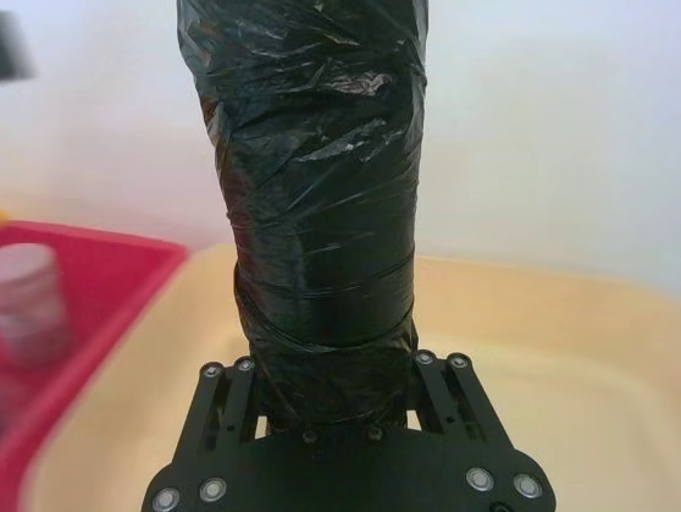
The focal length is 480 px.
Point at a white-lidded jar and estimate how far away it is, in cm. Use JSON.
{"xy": [14, 279], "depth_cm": 31.5}
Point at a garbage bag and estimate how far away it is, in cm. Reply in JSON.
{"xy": [304, 22], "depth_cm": 8.9}
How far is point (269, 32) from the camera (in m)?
0.090
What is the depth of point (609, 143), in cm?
34.6
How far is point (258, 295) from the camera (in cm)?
12.3
